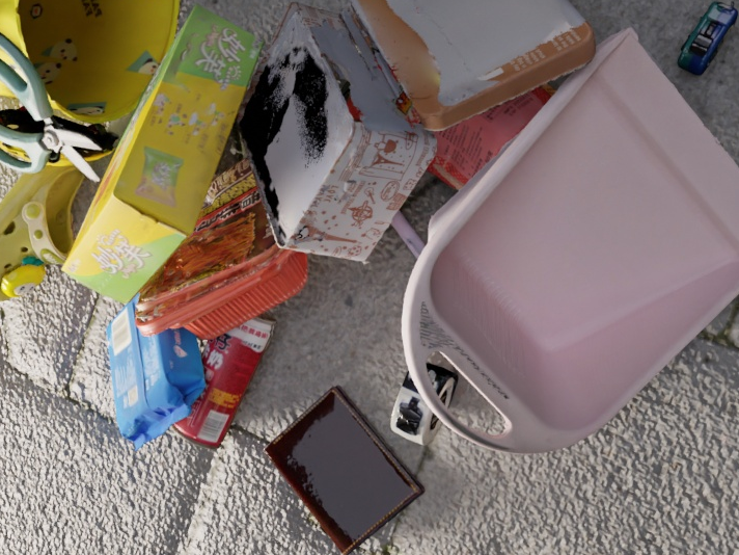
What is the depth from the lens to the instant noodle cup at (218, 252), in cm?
85.0
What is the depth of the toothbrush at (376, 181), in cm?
85.5
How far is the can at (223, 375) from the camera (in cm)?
89.1
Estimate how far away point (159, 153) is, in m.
0.771
